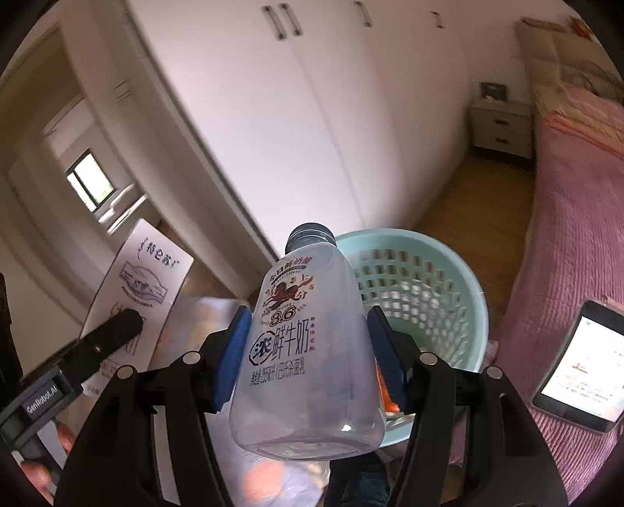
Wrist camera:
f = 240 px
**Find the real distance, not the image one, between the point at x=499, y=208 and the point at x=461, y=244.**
~39.2 cm

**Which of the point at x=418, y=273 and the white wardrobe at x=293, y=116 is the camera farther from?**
the white wardrobe at x=293, y=116

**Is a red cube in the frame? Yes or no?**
no

